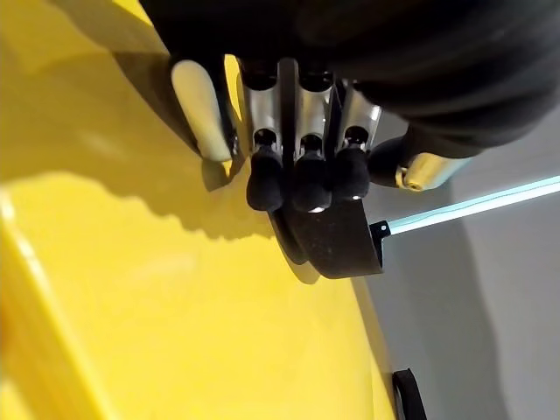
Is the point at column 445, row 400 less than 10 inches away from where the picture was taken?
No.
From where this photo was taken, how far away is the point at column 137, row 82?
2.7 inches.
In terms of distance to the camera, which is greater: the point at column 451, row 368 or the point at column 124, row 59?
The point at column 451, row 368.
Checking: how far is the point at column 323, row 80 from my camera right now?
2.5 inches.
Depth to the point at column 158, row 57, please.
3.3 inches.
